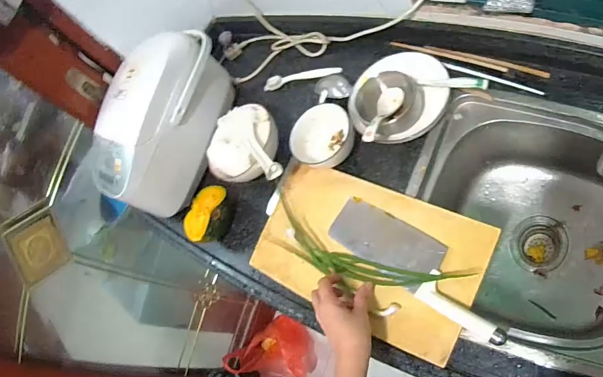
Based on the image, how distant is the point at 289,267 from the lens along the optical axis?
64.6 cm

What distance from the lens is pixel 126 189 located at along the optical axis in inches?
27.61

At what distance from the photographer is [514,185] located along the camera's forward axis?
66.9cm

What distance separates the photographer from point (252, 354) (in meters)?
1.371

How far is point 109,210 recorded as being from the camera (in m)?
1.131

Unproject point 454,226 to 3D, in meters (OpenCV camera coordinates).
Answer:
(0.212, 0.055, 0.531)

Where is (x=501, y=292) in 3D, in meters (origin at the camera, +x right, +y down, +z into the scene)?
(0.346, 0.190, 0.633)

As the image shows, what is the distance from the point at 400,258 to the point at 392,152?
0.182 meters

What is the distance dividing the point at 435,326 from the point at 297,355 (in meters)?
0.878

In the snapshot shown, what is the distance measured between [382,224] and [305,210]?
0.139 metres

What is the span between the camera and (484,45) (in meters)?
0.579

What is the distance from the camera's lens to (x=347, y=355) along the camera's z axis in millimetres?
457

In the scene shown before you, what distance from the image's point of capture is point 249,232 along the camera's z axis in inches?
28.63

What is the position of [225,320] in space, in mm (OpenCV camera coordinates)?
(-286, 444, 1335)

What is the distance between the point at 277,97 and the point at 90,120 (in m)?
0.450

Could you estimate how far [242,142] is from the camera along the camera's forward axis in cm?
69.3
